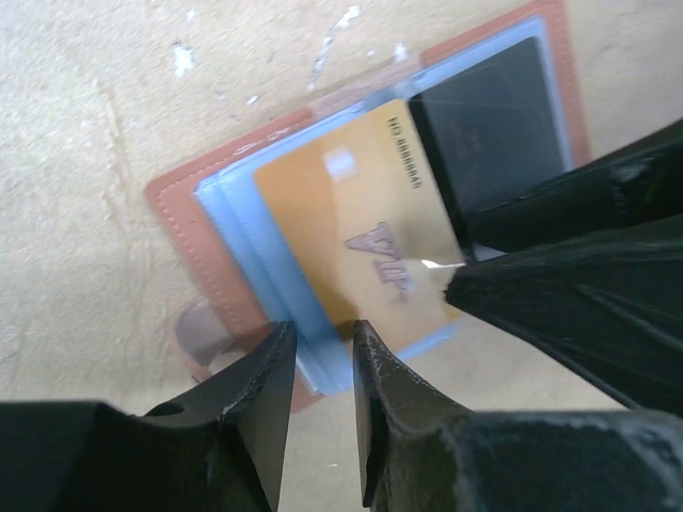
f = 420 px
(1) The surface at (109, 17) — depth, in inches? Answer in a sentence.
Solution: The distance from the camera to the surface at (109, 17) comes out to 4.5 inches.
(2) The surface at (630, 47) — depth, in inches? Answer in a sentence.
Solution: The distance from the camera to the surface at (630, 47) comes out to 6.7 inches.
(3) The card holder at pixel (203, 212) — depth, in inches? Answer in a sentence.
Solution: The distance from the camera to the card holder at pixel (203, 212) comes out to 5.4 inches.
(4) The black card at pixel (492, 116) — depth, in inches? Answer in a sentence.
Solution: The distance from the camera to the black card at pixel (492, 116) comes out to 5.8 inches.
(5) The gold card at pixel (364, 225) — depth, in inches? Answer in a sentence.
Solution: The distance from the camera to the gold card at pixel (364, 225) comes out to 5.6 inches.
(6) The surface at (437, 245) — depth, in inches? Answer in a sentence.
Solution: The distance from the camera to the surface at (437, 245) comes out to 6.0 inches.
